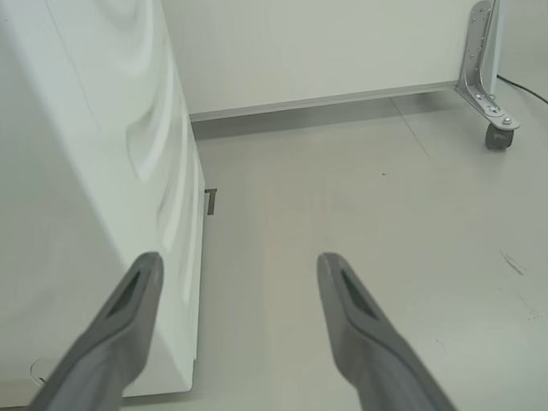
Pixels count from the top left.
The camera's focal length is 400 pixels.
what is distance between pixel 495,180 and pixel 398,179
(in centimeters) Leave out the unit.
15.9
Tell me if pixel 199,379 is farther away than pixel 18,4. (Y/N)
Y
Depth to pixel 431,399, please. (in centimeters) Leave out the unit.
6.9
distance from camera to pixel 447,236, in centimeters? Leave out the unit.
64.8
